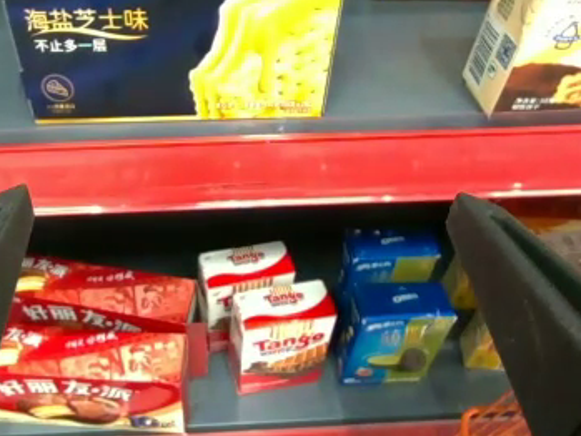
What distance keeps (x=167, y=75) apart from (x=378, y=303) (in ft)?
1.101

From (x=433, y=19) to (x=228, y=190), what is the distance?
228 millimetres

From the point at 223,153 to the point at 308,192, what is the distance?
60mm

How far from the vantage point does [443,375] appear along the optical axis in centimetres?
62.3

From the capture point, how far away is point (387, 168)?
1.155ft

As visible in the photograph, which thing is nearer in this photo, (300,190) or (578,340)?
(578,340)

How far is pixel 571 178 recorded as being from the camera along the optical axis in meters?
0.373

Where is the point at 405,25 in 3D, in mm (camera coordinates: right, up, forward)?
(83, 144, 427)

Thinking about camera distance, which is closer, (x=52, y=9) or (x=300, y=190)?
(x=52, y=9)

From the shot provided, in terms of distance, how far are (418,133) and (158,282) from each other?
325 mm

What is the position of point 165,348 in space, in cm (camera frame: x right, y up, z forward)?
(-12.0, -12.5, 50.7)

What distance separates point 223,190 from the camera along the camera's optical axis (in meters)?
0.330

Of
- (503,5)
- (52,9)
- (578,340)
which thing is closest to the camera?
(578,340)

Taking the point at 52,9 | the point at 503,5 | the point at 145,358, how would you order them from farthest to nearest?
1. the point at 145,358
2. the point at 503,5
3. the point at 52,9

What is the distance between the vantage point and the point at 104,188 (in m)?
0.307

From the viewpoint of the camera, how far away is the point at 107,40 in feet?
0.864

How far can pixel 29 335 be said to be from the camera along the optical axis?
50.8 cm

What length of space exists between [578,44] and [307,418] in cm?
42.1

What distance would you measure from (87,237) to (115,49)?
46.4 cm

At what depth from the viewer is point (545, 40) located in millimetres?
307

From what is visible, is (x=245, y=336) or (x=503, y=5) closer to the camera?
(x=503, y=5)

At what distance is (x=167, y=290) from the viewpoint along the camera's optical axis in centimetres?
55.3

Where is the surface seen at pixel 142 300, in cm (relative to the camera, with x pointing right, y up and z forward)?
(-15.5, -8.6, 54.7)
